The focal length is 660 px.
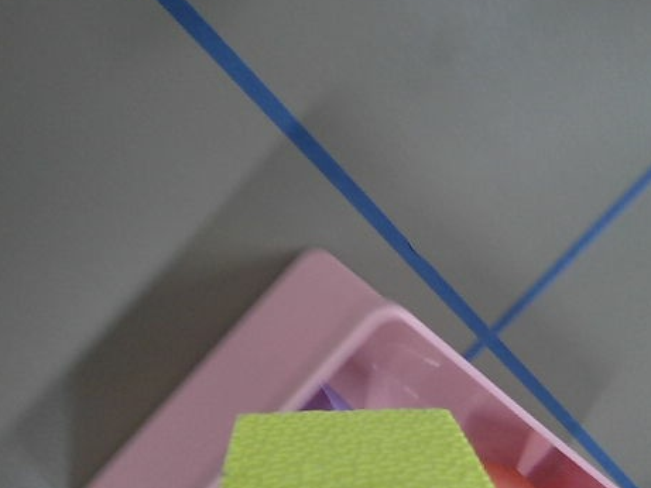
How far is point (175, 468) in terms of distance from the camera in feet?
1.07

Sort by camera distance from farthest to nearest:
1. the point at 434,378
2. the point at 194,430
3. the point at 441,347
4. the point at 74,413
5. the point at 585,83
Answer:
1. the point at 434,378
2. the point at 585,83
3. the point at 74,413
4. the point at 194,430
5. the point at 441,347

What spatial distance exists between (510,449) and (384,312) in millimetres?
267

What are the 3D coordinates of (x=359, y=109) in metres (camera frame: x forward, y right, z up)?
(0.356, 0.018, 0.074)

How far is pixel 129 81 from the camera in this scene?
310 mm

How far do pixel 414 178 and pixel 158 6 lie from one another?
17.0cm

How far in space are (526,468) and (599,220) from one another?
20.1cm

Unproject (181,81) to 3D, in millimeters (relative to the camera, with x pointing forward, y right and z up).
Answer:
(318, -71, 80)

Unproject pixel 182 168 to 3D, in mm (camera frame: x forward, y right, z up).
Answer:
(334, -73, 39)

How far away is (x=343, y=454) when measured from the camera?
0.13 m

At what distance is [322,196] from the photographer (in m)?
0.37

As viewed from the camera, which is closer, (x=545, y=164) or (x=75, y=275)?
(x=75, y=275)

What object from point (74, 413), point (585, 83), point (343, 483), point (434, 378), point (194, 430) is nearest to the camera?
point (343, 483)

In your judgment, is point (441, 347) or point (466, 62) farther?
point (466, 62)

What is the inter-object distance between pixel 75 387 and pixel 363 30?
248 millimetres

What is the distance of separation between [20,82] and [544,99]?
28.9 centimetres

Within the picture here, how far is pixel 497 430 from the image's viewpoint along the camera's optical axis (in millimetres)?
483

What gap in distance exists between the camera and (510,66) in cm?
37.9

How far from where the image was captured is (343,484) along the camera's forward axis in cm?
12.0

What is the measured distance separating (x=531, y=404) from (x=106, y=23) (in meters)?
0.39

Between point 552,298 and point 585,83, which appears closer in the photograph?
point 585,83

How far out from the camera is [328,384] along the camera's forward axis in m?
0.41

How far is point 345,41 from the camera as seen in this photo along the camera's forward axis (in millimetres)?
340
